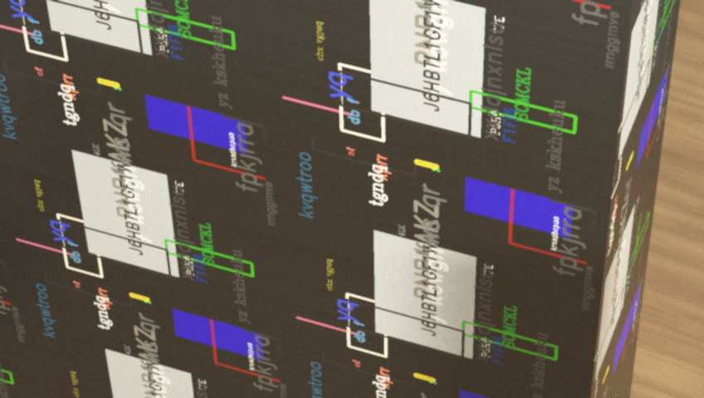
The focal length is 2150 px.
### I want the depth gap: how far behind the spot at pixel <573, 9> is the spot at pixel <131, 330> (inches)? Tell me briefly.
by 5.2 in

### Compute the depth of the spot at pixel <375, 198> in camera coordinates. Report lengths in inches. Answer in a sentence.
It's 18.6 in away.

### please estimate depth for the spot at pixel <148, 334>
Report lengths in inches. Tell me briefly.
Close to 21.3 in.

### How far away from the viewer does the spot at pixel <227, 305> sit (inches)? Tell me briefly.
Looks like 20.5 in.

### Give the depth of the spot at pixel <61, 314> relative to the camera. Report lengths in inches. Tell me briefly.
Approximately 21.6 in.

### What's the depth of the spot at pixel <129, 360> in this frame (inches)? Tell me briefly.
Depth: 21.8 in.

